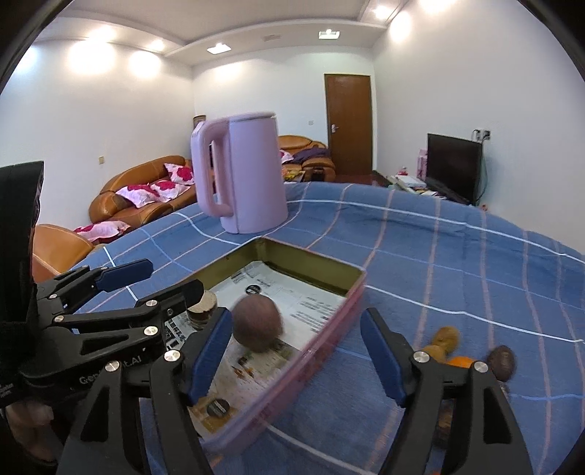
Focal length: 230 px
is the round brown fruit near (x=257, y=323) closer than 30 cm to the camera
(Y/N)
Y
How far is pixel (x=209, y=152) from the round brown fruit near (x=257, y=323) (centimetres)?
The distance is about 26.2 cm.
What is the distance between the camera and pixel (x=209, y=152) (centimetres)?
Roughly 29.9 cm from the viewpoint.
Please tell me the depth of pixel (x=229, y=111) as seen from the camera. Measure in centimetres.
Its depth is about 358.7 cm.
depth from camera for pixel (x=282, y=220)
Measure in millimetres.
429 mm or so.
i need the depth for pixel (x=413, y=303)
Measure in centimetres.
Pixel (x=413, y=303) sits about 22.0 cm away.
